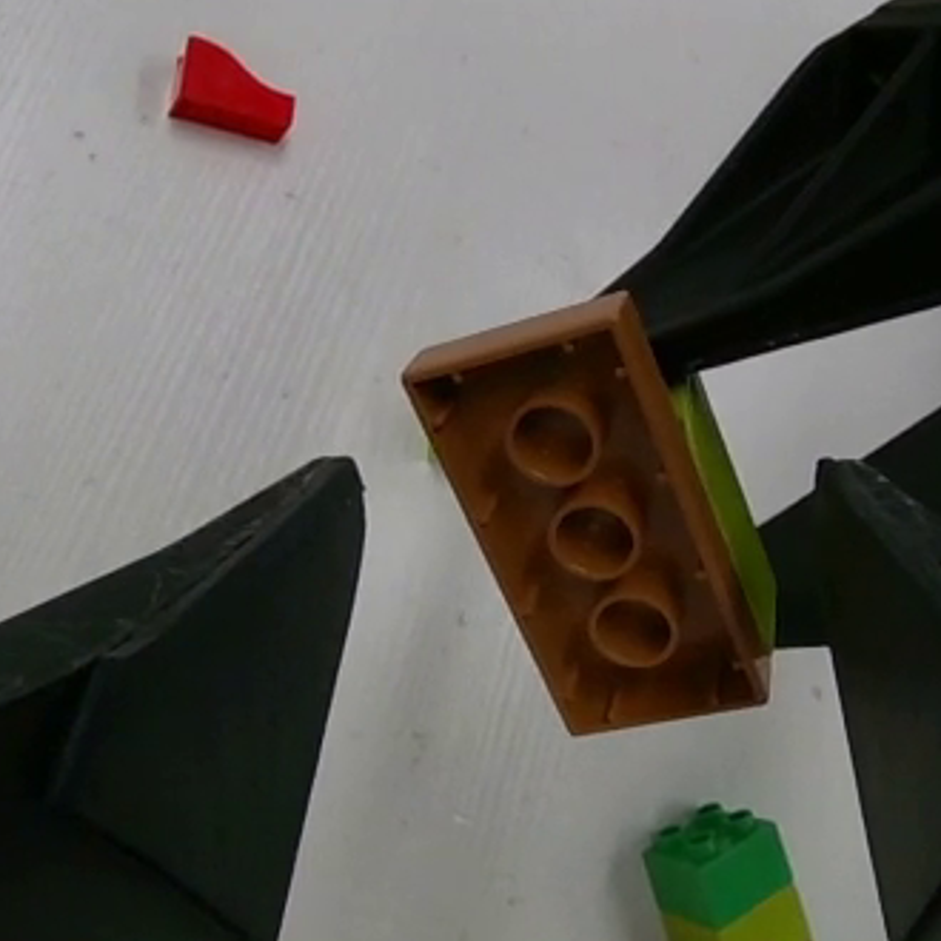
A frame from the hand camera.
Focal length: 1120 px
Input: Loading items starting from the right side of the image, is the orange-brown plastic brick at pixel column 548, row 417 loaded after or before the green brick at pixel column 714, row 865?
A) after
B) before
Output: A)
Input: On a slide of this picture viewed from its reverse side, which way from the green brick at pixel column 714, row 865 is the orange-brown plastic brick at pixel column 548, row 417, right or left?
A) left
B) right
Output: B)
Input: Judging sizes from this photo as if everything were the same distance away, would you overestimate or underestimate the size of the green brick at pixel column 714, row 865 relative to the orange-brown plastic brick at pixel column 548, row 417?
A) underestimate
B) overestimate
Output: A)
